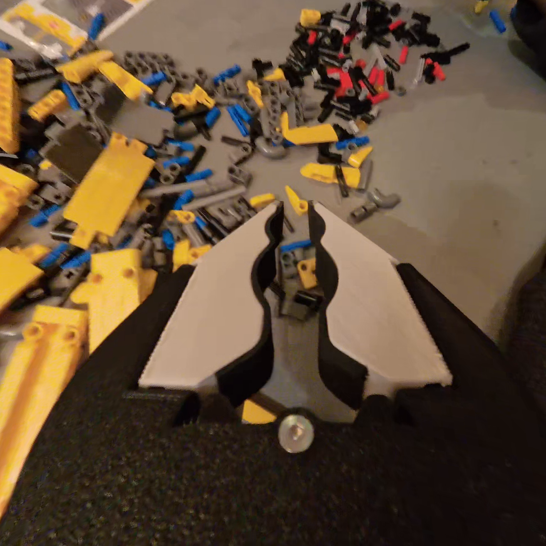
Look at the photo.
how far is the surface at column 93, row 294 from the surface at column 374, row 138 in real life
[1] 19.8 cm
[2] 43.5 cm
1
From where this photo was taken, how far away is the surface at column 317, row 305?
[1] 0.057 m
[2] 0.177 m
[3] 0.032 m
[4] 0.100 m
2
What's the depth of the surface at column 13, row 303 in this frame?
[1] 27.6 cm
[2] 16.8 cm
2
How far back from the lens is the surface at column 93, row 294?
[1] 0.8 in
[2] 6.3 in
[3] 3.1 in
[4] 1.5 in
2
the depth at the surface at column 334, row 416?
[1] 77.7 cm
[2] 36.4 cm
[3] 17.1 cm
3
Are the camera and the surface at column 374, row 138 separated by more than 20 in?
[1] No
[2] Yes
1
